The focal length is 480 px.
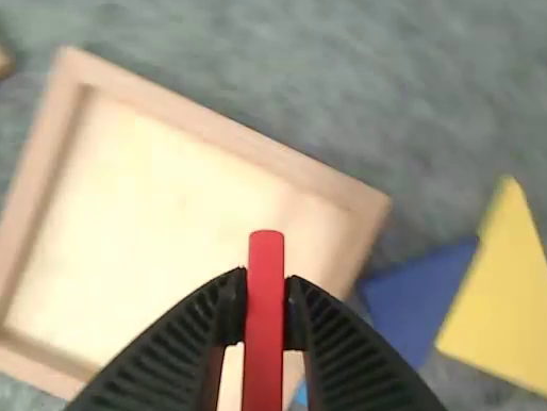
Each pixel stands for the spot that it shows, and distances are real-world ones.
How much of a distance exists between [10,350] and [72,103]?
10.0cm

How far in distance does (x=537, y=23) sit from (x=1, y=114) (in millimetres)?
202

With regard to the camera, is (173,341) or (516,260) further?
(516,260)

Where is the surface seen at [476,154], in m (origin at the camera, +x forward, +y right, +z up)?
(0.181, 0.078, 0.019)

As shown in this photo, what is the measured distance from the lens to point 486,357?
0.19 m

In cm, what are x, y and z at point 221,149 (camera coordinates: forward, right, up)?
(18.4, -2.0, 2.1)

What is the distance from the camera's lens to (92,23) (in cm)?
18.0

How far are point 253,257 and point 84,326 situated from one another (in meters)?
0.10

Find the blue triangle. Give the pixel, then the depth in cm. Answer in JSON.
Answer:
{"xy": [416, 296], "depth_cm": 18.5}

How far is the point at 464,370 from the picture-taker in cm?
19.3

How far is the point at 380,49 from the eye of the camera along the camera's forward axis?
177mm

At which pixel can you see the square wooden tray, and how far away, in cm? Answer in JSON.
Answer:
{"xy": [226, 131], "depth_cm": 17.6}

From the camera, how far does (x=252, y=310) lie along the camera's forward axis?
121mm

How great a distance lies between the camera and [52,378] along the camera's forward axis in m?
0.20

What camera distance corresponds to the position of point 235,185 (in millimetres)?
186

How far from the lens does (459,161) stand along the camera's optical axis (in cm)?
18.1

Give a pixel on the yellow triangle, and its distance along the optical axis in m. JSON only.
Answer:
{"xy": [512, 286], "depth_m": 0.182}
